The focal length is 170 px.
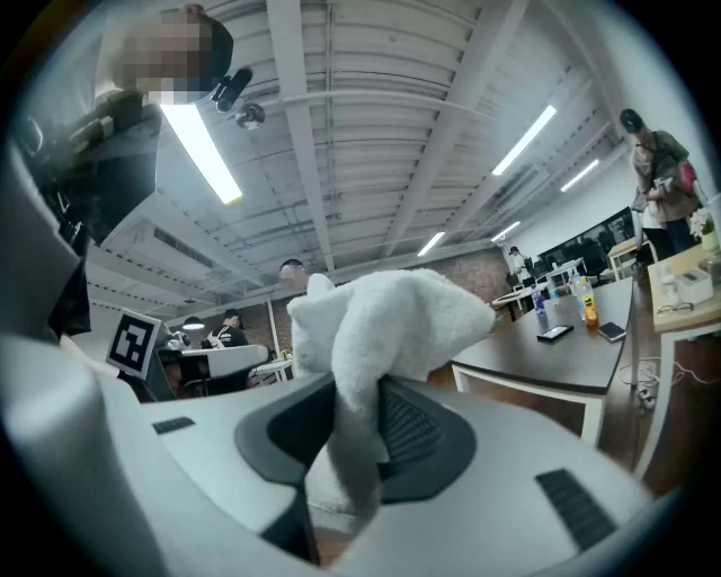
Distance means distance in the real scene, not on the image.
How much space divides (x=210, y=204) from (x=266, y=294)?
2.99m

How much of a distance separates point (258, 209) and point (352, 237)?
2.06m

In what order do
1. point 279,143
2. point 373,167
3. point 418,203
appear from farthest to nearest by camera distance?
point 418,203 > point 373,167 > point 279,143

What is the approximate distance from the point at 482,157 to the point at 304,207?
3026 mm

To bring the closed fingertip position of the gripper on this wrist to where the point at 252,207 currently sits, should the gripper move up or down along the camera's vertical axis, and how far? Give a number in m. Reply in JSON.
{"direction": "up", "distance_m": 1.134}

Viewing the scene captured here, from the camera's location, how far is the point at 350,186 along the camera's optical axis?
7.300 ft

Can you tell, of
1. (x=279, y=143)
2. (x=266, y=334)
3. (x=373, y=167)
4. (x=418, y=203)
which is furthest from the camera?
(x=266, y=334)

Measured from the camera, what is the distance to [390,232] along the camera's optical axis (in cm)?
375.7

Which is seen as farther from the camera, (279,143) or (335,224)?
(335,224)

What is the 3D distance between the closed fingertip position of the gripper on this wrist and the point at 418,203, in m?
3.00

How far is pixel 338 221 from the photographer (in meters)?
3.00

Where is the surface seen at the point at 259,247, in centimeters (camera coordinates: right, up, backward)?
(-193.7, 73.9, -292.7)

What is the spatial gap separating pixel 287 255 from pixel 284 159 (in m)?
2.31

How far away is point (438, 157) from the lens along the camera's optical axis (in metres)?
1.69

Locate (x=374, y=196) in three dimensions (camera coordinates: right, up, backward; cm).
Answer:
(22.0, 145.4, -257.1)

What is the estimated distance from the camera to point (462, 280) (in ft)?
16.39

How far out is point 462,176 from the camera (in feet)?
8.07

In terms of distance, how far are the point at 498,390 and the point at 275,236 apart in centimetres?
382.1

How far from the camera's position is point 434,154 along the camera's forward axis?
172.0 centimetres

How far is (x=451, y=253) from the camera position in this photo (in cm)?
511.0

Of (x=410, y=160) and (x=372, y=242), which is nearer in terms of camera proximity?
(x=410, y=160)

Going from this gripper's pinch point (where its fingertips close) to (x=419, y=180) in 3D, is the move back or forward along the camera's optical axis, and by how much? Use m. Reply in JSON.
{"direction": "forward", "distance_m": 2.082}

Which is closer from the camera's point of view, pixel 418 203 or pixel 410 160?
pixel 410 160

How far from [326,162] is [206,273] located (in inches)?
112.69

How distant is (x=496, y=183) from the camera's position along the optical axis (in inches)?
94.52

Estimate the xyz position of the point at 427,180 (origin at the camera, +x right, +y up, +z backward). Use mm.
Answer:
(932, 1475, -2072)

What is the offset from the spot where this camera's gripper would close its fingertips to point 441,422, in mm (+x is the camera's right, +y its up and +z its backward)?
(38, 1, 55)
